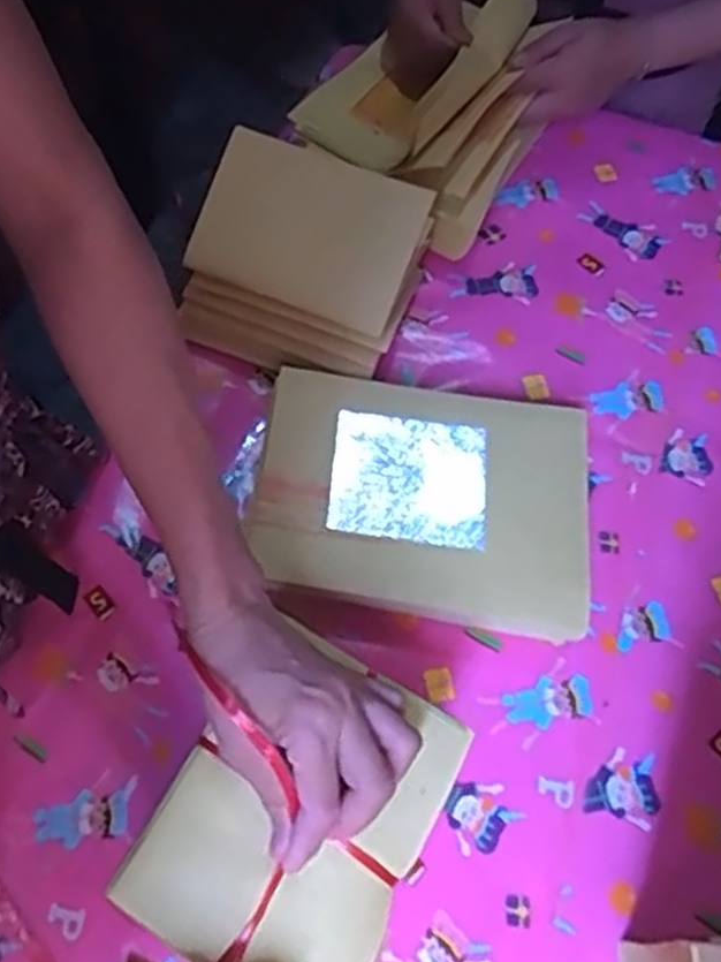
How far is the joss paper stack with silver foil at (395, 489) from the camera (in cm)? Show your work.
Endpoints: (254, 483), (589, 533)
Actual size ≈ 24.4 cm
Apparent size = √((589 - 254)² + (533 - 483)²) = 339 px
Focal length ≈ 870 px
Distance from the camera = focal length × actual size / apparent size = 870 × 24.4 / 339 = 62.6 cm
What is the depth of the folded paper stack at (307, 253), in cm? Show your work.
Endpoints: (195, 222), (408, 303)
Actual size ≈ 17.6 cm
Apparent size = √((408 - 195)² + (303 - 222)²) = 228 px
Distance from the camera = focal length × actual size / apparent size = 870 × 17.6 / 228 = 67.2 cm
